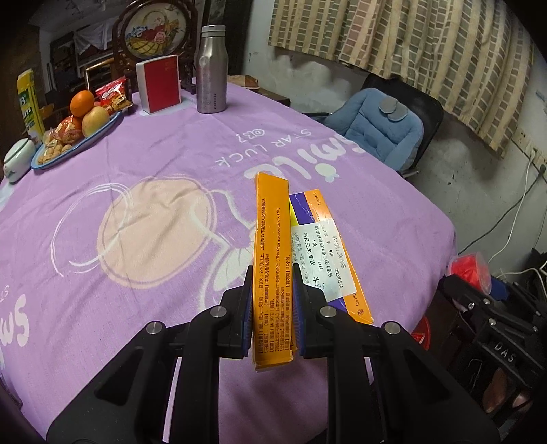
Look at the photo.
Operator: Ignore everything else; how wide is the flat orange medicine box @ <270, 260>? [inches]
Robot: 0.8
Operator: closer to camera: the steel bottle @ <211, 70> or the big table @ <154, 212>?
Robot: big table
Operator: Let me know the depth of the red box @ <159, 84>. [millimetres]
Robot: 381
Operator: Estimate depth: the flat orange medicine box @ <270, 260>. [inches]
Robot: 4.1
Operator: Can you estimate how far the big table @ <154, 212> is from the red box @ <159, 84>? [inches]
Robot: 15.2
